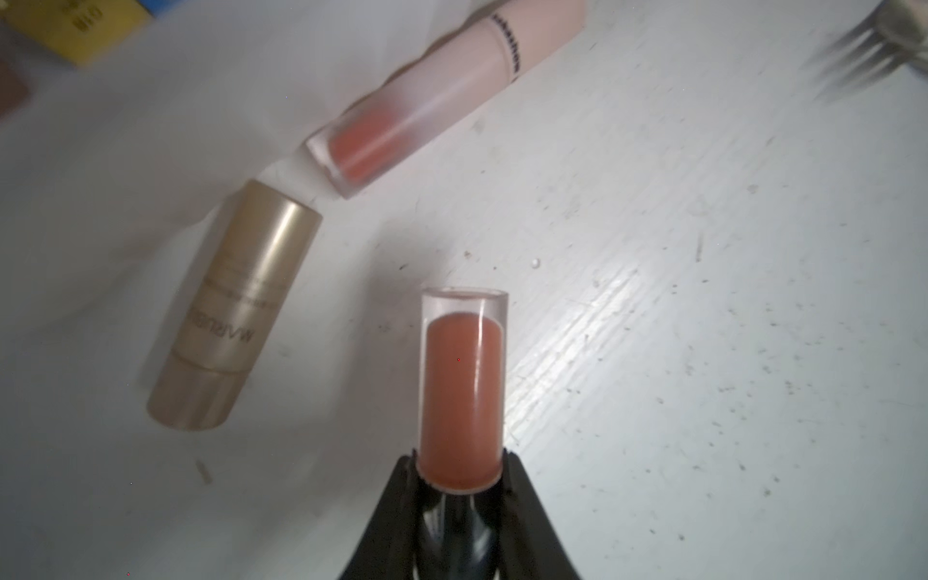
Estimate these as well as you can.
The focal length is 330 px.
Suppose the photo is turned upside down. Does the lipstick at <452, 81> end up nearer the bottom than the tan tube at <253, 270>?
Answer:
yes
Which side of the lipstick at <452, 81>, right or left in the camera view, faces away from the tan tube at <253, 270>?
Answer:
right
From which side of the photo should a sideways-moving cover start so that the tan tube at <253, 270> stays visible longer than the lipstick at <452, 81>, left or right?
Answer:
right
